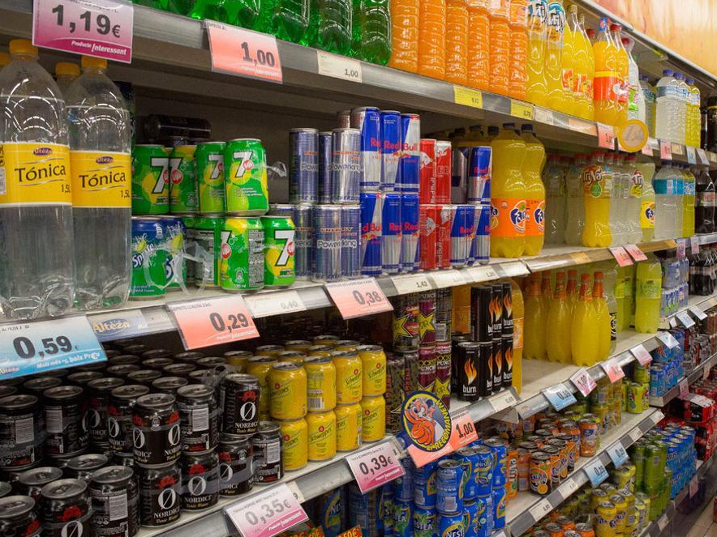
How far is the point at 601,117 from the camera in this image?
2.69 metres

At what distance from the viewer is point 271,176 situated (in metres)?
2.09

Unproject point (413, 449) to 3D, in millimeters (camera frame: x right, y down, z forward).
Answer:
(149, 489, 1681)

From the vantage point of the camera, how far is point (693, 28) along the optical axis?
3854 mm

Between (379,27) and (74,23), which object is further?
(379,27)

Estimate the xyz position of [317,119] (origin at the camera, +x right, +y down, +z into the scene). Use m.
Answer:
(-0.14, -0.53, 2.22)

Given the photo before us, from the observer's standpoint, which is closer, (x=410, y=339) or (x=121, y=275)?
(x=121, y=275)

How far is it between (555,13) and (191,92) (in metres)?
1.39

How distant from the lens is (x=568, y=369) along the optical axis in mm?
2625

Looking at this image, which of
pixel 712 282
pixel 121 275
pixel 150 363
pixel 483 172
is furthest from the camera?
pixel 712 282

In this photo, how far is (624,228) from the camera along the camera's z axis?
10.5 ft

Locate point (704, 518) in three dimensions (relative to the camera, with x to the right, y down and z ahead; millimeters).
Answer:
(2084, 1512, 3615)

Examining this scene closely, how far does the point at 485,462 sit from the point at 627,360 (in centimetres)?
118

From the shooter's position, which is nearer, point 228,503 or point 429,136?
point 228,503

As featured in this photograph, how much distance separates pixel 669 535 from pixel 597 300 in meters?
1.46

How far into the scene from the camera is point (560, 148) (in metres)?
3.36

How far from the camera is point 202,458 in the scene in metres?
1.31

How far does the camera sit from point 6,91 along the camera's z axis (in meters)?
1.12

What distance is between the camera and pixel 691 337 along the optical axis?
369 cm

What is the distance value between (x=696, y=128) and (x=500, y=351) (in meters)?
2.68

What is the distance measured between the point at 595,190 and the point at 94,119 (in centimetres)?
219

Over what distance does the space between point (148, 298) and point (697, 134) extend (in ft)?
12.3

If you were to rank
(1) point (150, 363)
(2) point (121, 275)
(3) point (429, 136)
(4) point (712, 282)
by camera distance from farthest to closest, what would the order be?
(4) point (712, 282) > (3) point (429, 136) > (1) point (150, 363) > (2) point (121, 275)
